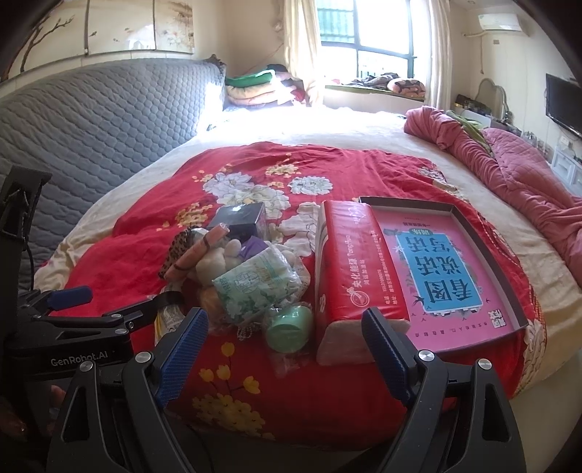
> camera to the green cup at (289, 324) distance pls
19.8 cm.
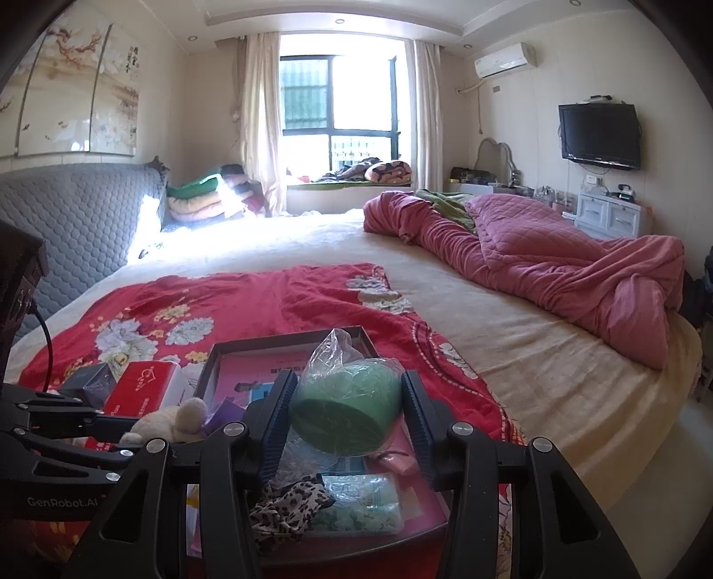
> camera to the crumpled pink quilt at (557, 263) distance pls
52.9 cm.
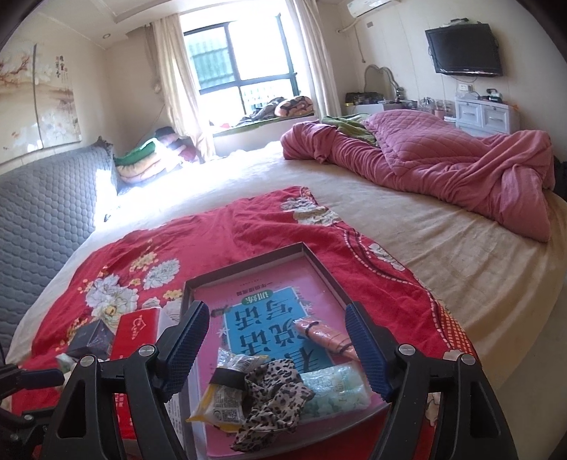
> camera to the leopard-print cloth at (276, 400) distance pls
14.8 cm.
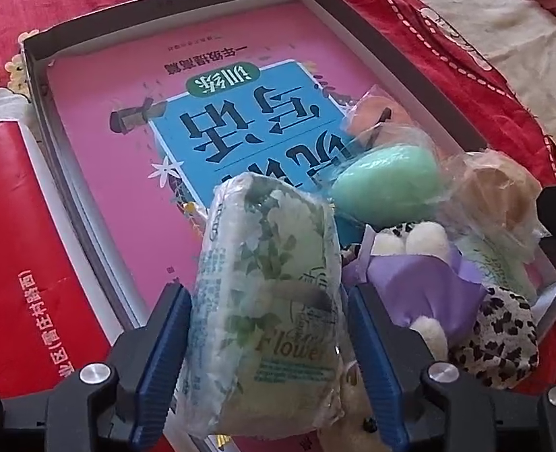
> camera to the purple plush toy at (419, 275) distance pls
13.6 cm.
